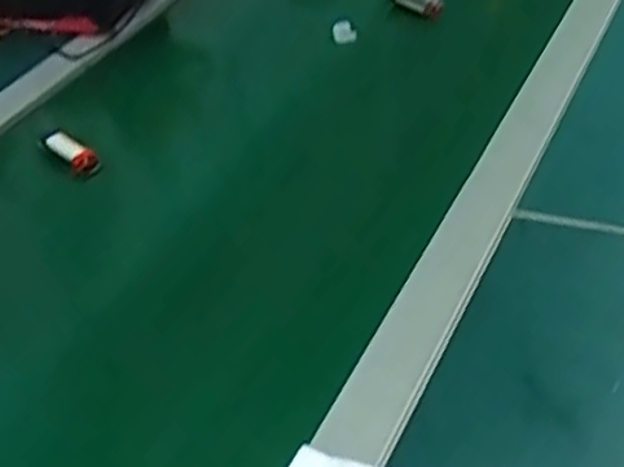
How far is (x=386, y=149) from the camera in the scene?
3.383 ft

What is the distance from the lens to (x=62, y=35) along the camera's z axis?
0.86 metres

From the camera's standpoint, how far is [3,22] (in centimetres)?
87.6

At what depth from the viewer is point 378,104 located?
1.01 meters

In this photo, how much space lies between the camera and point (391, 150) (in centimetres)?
103.4

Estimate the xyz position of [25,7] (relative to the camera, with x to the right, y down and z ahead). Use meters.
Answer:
(-0.274, -0.216, 0.866)

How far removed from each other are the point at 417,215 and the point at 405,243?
3.8 cm

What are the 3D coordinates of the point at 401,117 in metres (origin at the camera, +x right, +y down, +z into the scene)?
(0.103, -0.132, 1.012)

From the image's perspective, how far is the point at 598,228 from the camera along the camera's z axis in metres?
0.54

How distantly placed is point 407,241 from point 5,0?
50.7 cm

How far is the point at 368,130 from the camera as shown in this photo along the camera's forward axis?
40.33 inches

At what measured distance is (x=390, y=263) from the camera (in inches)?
41.32

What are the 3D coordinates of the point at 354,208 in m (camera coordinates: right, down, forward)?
(0.050, -0.029, 1.046)

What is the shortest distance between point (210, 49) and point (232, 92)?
5.2 centimetres

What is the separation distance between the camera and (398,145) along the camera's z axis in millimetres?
1032

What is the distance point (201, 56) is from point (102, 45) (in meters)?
0.17

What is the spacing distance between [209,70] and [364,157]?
0.20m

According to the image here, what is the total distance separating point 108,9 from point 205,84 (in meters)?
0.17
